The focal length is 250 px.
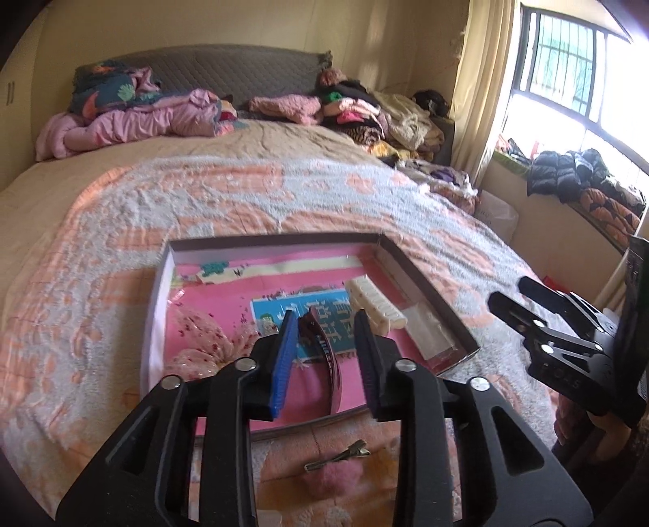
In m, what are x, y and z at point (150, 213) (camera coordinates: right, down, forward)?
(-0.307, -0.080, 0.362)

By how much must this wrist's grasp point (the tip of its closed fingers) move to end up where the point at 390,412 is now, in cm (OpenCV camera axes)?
(1.9, 0.9, -7.1)

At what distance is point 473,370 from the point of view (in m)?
0.23

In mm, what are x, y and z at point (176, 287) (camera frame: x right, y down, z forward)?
(-170, 34, 251)

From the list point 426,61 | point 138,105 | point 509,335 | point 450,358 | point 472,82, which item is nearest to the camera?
point 450,358

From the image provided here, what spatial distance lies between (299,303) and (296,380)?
0.301 feet

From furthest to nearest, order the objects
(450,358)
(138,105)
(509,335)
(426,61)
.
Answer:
(426,61), (138,105), (509,335), (450,358)

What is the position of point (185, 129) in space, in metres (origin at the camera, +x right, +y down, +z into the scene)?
(-0.621, -0.576, 0.888)

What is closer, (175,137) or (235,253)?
(235,253)

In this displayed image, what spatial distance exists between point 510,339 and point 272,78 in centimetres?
203.2

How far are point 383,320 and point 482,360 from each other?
0.487 feet

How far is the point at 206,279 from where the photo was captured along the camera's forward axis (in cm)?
27.3

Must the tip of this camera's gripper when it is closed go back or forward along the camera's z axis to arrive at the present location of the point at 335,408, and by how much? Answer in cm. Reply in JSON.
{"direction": "forward", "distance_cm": 4.7}

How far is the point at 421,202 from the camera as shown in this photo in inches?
24.99

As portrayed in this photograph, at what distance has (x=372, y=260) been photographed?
367mm

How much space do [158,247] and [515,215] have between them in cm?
181.7

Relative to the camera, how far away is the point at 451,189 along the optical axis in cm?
123.2

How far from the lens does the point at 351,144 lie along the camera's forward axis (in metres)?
1.11

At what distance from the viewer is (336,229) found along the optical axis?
0.42m

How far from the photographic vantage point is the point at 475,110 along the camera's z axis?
1.30m

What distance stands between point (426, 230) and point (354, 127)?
124.8 centimetres

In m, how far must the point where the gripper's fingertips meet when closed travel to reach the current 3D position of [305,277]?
0.18

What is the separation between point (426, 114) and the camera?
1624 mm

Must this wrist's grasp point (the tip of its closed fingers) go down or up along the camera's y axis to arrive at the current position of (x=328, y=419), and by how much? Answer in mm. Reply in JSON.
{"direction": "down", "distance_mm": 75}

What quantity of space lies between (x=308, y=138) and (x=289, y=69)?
101.1 centimetres

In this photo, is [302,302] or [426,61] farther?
[426,61]
